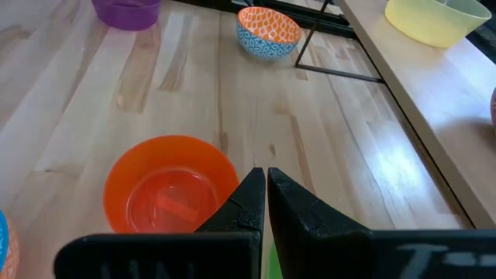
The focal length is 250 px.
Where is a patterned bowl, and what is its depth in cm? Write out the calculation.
Pixel: (259, 22)
Endpoints: (238, 19), (294, 47)
Size in the image = sqrt((294 - 238)^2 + (47 - 19)^2) = 63 px
Actual size ≈ 11.3 cm
Depth = focal length * actual size / size in the image = 250 * 11.3 / 63 = 44.8 cm
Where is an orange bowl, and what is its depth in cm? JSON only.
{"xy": [171, 183], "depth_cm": 27.1}
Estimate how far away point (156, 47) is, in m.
0.417
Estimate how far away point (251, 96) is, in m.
0.395
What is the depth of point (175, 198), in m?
0.262
